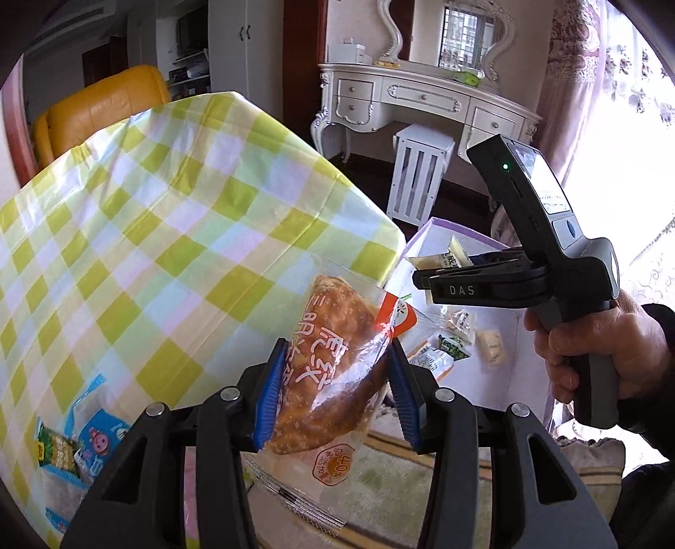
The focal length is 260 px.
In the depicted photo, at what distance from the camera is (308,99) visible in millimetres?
1282

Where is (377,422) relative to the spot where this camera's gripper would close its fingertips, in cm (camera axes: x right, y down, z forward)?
(2.9, 6.9, 4.0)

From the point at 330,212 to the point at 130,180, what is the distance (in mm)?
382

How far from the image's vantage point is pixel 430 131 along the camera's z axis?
1114 mm

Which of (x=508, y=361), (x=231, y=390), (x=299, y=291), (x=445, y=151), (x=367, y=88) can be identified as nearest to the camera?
(x=231, y=390)

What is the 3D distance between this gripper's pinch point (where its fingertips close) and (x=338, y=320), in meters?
0.029

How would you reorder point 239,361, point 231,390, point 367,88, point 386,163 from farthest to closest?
point 386,163 > point 367,88 > point 239,361 > point 231,390

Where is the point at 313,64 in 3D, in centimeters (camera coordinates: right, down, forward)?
(-14.2, -122.8, 109.4)

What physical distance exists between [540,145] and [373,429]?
1342 millimetres

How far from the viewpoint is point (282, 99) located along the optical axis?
1334 millimetres

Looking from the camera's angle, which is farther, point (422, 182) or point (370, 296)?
point (422, 182)

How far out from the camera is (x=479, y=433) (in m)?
0.061

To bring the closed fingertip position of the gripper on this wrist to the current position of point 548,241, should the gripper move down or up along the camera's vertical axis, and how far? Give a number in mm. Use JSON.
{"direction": "up", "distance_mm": 55}

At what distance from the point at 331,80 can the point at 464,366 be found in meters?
1.440

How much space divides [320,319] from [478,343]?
36.8 cm

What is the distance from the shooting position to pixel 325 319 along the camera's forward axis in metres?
0.108

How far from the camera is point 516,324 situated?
1.317 feet

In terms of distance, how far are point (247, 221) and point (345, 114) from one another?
1.220 metres

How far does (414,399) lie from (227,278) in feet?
0.791

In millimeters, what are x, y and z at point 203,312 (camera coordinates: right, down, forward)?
(-135, 31, 234)

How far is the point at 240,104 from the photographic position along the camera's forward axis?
11.74 inches

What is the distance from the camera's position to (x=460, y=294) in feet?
0.494

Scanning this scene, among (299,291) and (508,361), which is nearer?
(299,291)

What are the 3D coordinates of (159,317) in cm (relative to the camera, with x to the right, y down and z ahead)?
(-18.7, 3.8, 22.4)

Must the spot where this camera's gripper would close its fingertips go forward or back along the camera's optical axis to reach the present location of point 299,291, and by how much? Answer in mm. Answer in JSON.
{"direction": "forward", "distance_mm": 128}

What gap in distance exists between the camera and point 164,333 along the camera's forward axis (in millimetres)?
212

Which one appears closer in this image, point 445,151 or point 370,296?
point 370,296
